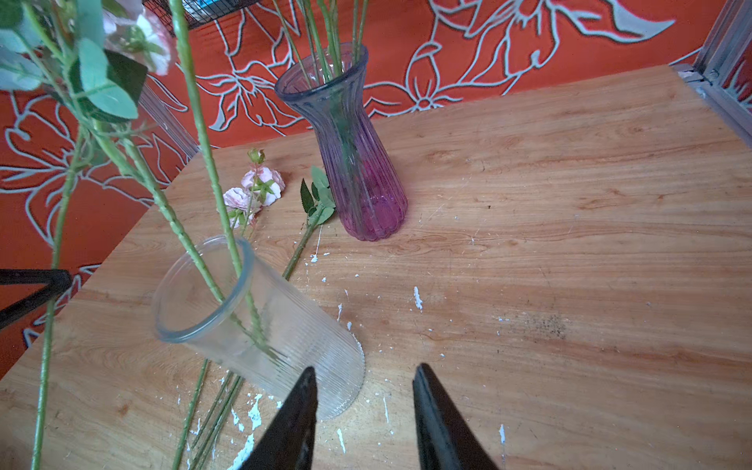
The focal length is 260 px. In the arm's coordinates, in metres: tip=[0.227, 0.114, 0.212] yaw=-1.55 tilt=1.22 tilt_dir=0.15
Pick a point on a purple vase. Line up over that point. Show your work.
Purple vase: at (364, 181)
Going straight down, the gripper lands at: (437, 437)
Error right in the image ≈ -0.034 m
Error up in the image ≈ 0.234 m
Image right, in the arm's axes = (cos(yaw), sin(yaw)) = (cos(-1.55), sin(-1.55)) = (0.021, -1.000)
Image up, in the arm's axes = (-sin(yaw), cos(yaw)) = (1.000, 0.021)
Move = error right × image right + error up × image up = -0.034 × (0.021, -1.000) + 0.234 × (1.000, 0.021) = (0.233, 0.039) m
Target = tip + move = (0.227, 0.114) + (0.233, 0.039) = (0.460, 0.153) m
Length of the move = √(0.233² + 0.039²) = 0.236 m
Lined up already (within 0.02 m)? 0.236 ≥ 0.02, so no
